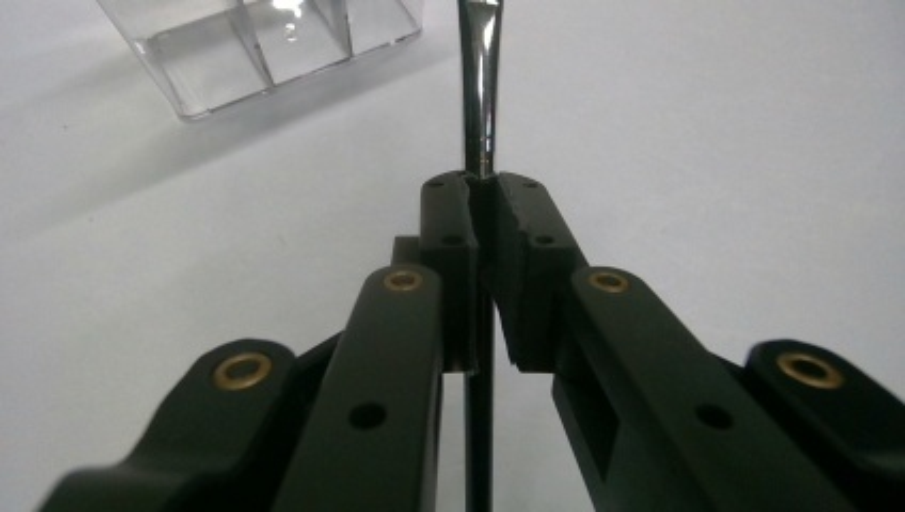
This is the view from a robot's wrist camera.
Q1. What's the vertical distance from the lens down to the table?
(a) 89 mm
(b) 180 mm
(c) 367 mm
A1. (b) 180 mm

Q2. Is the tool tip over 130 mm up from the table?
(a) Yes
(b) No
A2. (b) No

